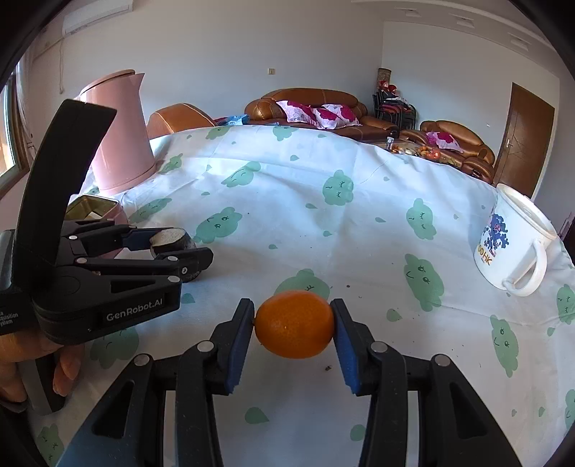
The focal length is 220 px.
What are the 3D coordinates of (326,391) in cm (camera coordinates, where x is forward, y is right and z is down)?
(11.3, 2.2, 8.8)

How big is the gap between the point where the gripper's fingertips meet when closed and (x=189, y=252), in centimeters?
8.7

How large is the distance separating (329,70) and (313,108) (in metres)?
1.09

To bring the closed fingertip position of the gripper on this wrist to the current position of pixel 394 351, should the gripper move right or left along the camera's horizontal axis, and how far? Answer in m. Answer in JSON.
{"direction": "right", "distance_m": 0.037}

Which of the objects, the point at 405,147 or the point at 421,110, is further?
the point at 421,110

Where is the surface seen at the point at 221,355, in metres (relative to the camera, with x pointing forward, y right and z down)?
(0.069, -0.025, 0.039)

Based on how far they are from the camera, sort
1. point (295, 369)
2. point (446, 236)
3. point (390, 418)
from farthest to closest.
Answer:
point (446, 236), point (295, 369), point (390, 418)

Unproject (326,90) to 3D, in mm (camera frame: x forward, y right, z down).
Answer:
(2551, 521, -2252)

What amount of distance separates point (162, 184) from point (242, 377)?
0.33m

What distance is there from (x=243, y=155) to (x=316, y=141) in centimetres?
12.1

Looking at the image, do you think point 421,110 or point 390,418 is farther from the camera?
point 421,110

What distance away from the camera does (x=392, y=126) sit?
8.960 feet

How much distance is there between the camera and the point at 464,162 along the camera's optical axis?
6.749 ft

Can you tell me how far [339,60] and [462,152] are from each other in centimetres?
236.2

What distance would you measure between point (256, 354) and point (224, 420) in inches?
1.97

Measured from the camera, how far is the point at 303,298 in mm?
105

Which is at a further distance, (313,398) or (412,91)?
(412,91)

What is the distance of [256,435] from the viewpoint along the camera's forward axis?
9.1cm

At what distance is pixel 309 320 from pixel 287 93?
2.91 metres

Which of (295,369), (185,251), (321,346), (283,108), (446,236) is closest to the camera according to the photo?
(321,346)

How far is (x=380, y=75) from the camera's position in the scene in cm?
305.3

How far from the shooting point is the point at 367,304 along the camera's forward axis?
0.16 metres

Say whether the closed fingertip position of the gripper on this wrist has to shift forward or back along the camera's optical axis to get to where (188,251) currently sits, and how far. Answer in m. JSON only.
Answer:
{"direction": "forward", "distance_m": 0.024}

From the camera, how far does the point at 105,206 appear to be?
217 mm

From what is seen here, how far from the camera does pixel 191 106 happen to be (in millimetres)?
1136

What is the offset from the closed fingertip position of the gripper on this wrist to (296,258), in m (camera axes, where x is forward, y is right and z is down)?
(0.069, 0.004, -0.027)

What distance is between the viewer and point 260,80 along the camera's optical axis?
2.16m
